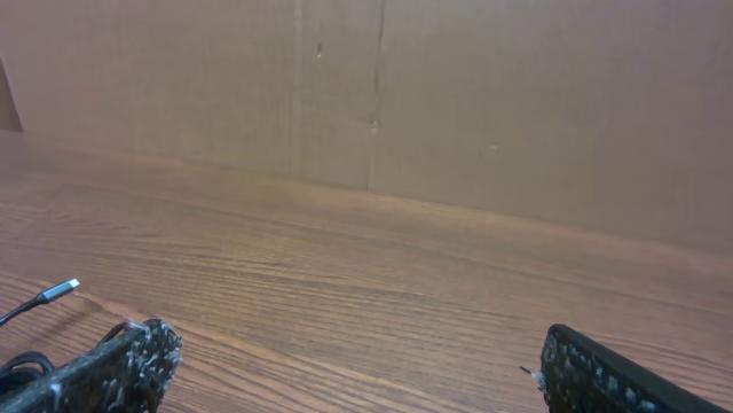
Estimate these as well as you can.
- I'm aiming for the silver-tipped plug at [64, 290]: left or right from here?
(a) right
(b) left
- (b)
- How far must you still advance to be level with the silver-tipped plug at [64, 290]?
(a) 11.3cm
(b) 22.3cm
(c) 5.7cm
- (b)
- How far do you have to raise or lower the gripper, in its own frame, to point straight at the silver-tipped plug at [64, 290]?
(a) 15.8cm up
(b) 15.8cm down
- (b)
